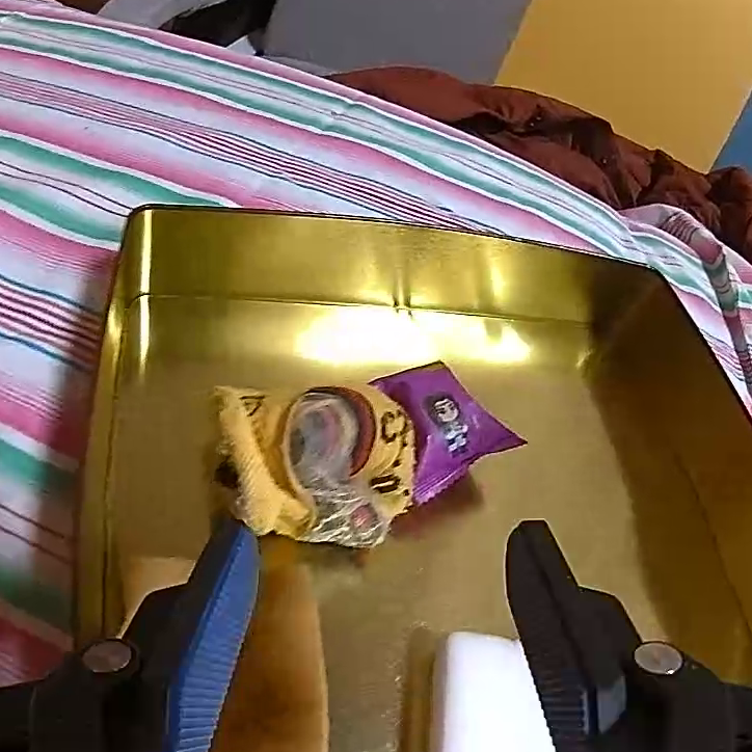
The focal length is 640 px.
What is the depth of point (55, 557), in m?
0.19
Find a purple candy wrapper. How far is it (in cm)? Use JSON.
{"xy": [455, 427], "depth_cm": 23.9}
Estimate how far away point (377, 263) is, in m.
0.30
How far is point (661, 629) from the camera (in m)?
0.24
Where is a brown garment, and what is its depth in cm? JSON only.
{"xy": [547, 132], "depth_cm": 67.3}
